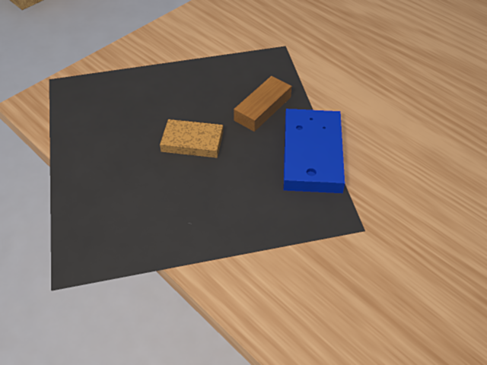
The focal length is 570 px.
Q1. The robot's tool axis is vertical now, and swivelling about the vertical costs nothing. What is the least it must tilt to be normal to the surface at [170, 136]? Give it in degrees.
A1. 0

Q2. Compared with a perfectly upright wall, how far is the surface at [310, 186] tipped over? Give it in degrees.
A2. 0

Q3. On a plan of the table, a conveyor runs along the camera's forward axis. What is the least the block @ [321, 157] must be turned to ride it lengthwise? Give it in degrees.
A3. 4

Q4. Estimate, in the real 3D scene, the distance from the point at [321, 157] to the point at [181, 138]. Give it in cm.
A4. 19.2

